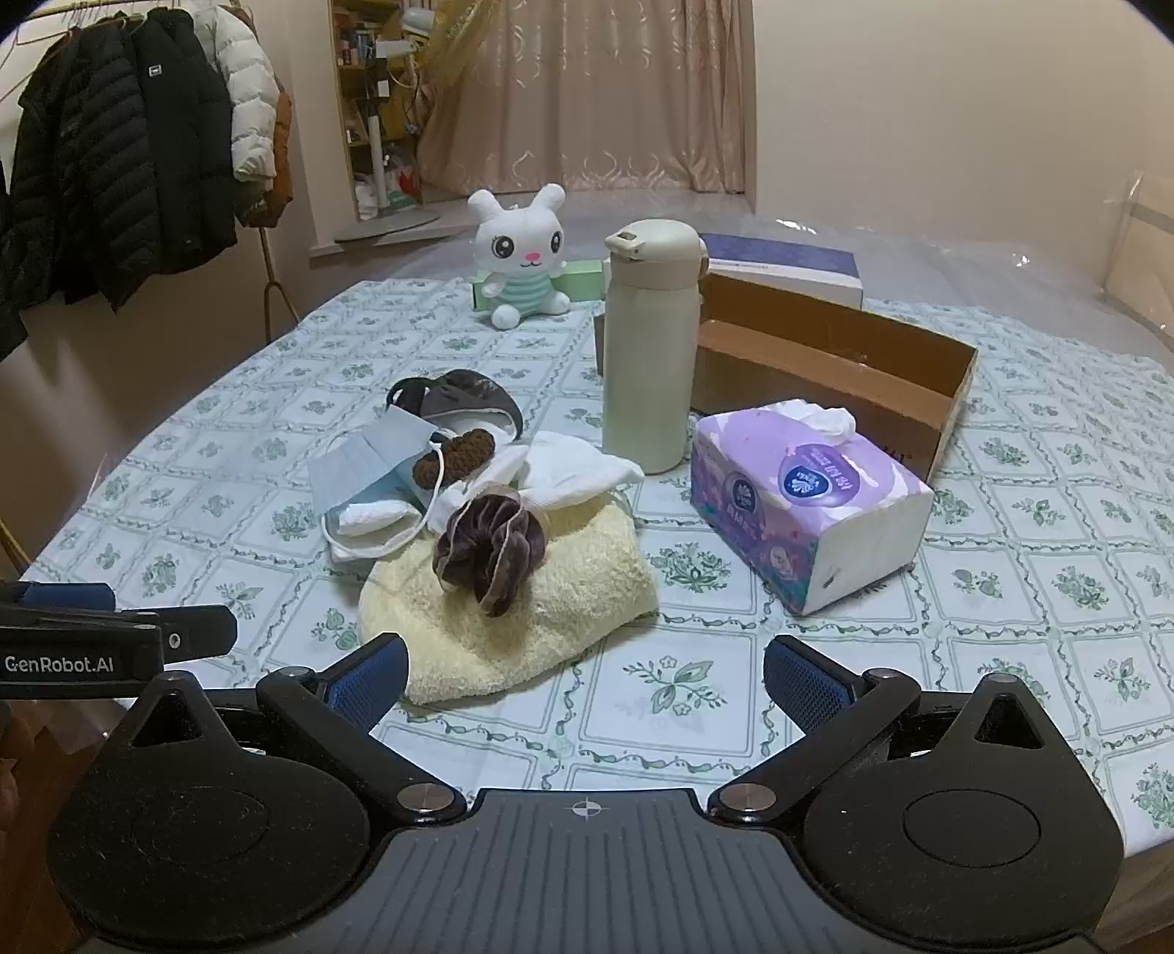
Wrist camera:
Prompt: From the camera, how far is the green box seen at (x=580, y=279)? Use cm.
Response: Approximately 73.1 cm.

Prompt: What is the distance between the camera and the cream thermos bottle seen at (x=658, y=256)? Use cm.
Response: Approximately 31.9 cm.

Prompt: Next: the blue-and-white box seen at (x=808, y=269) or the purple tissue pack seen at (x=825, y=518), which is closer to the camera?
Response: The purple tissue pack.

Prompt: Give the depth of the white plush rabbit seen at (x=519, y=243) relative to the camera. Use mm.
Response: Approximately 618 mm.

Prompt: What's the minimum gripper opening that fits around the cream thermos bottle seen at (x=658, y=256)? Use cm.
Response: Approximately 6.4 cm.

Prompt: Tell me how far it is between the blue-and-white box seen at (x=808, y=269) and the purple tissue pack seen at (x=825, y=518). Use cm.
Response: Approximately 54.9 cm.

